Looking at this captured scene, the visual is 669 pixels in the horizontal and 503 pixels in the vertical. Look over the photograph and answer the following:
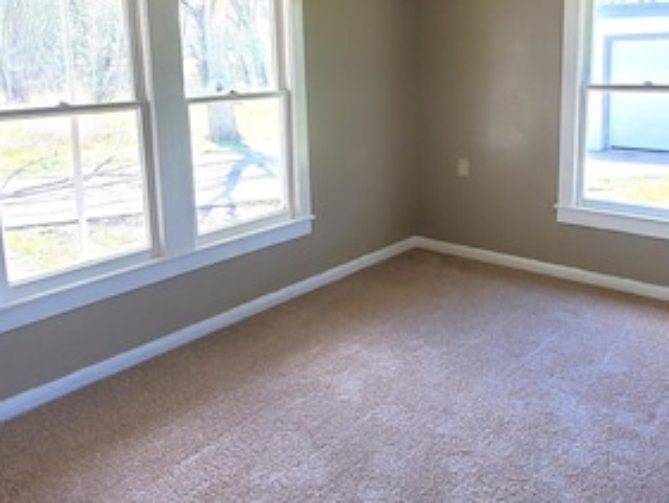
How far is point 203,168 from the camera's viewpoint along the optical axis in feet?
10.9

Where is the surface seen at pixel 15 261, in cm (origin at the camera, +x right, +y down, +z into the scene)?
(-139, 0, 273)

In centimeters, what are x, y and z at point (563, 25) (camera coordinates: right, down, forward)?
(149, -149, 360)

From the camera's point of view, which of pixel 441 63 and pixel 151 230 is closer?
pixel 151 230

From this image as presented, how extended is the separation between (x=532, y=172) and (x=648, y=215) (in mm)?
800

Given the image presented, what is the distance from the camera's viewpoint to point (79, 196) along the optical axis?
9.45ft

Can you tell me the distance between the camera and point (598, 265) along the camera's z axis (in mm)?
3909

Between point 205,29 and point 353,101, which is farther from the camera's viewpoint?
point 353,101

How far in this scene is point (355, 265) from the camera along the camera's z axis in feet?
14.5

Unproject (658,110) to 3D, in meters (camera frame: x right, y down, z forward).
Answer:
(1.99, -0.88, 3.44)

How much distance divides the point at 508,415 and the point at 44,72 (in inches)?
99.2

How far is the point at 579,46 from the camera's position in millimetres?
3571

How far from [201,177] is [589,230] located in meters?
2.51

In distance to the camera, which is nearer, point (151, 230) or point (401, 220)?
point (151, 230)

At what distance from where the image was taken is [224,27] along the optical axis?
10.7 ft

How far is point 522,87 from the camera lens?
12.8 feet

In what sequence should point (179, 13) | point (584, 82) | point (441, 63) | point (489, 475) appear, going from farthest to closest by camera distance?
point (441, 63) → point (584, 82) → point (179, 13) → point (489, 475)

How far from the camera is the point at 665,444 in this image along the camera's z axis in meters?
2.40

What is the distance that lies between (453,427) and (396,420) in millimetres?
241

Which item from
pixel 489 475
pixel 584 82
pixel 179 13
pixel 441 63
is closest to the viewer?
pixel 489 475

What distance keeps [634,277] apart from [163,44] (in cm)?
315

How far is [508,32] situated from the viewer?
3.87 m

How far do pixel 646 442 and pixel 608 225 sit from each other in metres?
1.73
